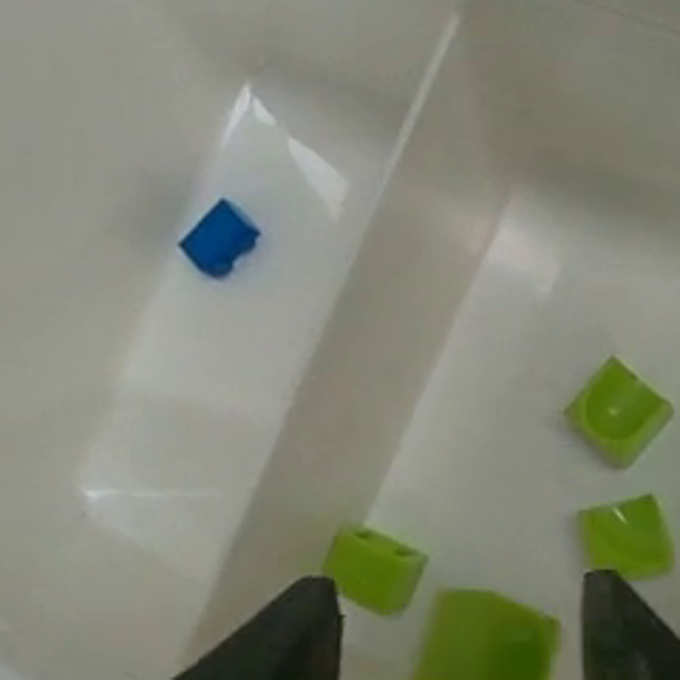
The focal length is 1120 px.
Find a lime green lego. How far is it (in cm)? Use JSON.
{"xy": [488, 644], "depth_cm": 24.6}
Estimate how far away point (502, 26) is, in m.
0.193
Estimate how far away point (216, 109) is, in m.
0.268
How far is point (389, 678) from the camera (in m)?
0.253
